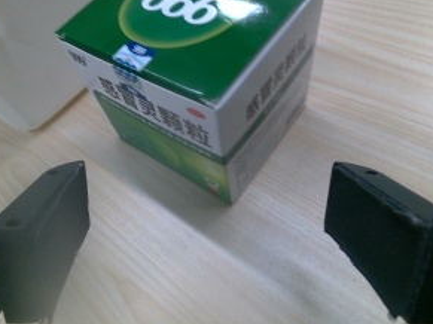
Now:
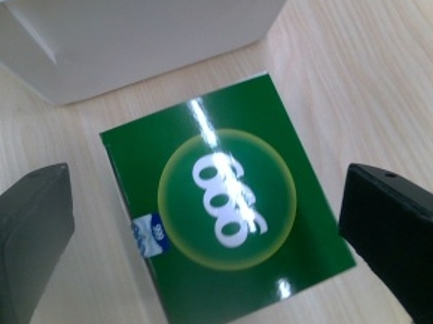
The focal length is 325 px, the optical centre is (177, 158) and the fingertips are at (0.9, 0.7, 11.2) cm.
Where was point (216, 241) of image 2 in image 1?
[194, 25]
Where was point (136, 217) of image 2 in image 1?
[114, 53]
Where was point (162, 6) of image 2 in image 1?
out of view
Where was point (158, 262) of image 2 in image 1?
[153, 65]
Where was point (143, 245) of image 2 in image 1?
[132, 65]
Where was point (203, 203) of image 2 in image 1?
[165, 14]
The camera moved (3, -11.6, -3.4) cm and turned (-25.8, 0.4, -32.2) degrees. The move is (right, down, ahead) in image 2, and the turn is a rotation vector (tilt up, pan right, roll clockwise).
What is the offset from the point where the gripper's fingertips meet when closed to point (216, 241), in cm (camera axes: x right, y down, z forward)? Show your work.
Same point in image 1: (194, 25)
Lens distortion: small
With the camera's turn undone = (194, 25) rotated by (25.8, -0.4, 32.2) degrees = (339, -147)
Disparity in y = -147 - 241 = -388 px
Pixels from centre = -147 - 158 = -305 px
Depth = (focal length × move down - pixels from centre × move ahead) / disparity = (325 × (-11.6) - (-305) × (-3.4)) / (-388) = (-3770 - 1037) / (-388) = -4807 / (-388) = 12.4 cm
Right of the camera = (x - centre x) × depth / focal length = (216 - 177) × 12.4 / 325 = 1.5 cm
Down from the camera = (y - centre y) × depth / focal length = (241 - 158) × 12.4 / 325 = 3.2 cm
Offset = (right, down, depth) - fingertips = (1.5, 3.2, 12.4) - (0.9, 0.7, 11.2) = (0.6, 2.5, 1.2) cm
Between the fingers? no
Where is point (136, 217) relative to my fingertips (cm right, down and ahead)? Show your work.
Same point in image 1: (114, 53)
Lens distortion: small
With the camera's turn undone = (114, 53) rotated by (25.8, -0.4, 32.2) degrees = (228, -172)
Disparity in y = -172 - 217 = -389 px
Pixels from centre = -172 - 158 = -330 px
Depth = (focal length × move down - pixels from centre × move ahead) / disparity = (325 × (-11.6) - (-330) × (-3.4)) / (-389) = (-3770 - 1122) / (-389) = -4892 / (-389) = 12.6 cm
Right of the camera = (x - centre x) × depth / focal length = (136 - 177) × 12.6 / 325 = -1.6 cm
Down from the camera = (y - centre y) × depth / focal length = (217 - 158) × 12.6 / 325 = 2.3 cm
Offset = (right, down, depth) - fingertips = (-1.6, 2.3, 12.6) - (0.9, 0.7, 11.2) = (-2.5, 1.6, 1.4) cm
Between the fingers? no
